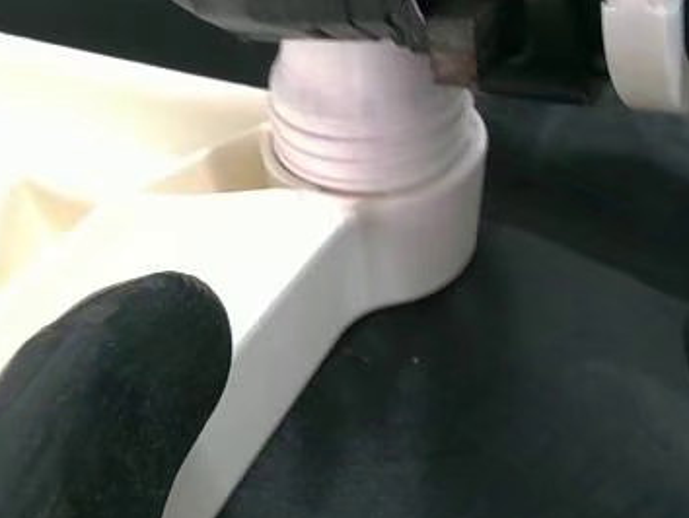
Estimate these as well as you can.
[request] Kindly provide the distance between the corner socket at (419, 236) and the point at (320, 517). Give it in metres. Round it. Digits only.
[reply] 0.06
[request] The point at (183, 184) and the point at (462, 413): distance? Give it in metres. Round it. Digits only.
[reply] 0.08
[request] What's the range from the camera to the corner socket at (419, 236)? Give it in metres. Round it. Digits only.
[reply] 0.18
[request] Roughly how far is the point at (503, 406) from the point at (347, 217) in the actual scene? Give it in metres. Round it. Digits only.
[reply] 0.05
[request] Which is the more faraway one, the point at (421, 302) or the point at (320, 517)?
[reply] point at (421, 302)
